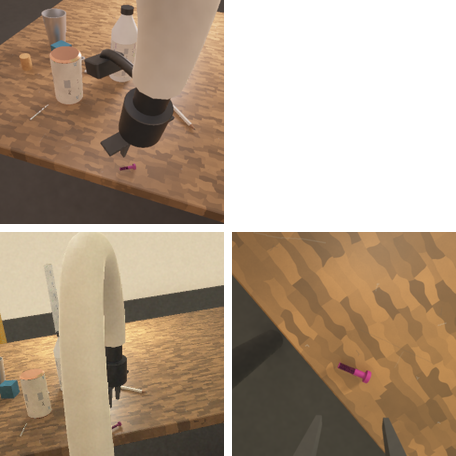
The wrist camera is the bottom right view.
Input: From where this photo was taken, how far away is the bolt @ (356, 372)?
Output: Approximately 0.181 metres
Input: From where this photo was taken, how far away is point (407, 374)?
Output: Approximately 0.189 metres
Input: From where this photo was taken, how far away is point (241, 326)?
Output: Approximately 0.875 metres
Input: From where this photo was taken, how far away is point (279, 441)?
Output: Approximately 1.023 metres
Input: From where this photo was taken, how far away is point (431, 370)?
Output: Approximately 0.188 metres
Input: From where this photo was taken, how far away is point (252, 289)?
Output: Approximately 0.172 metres
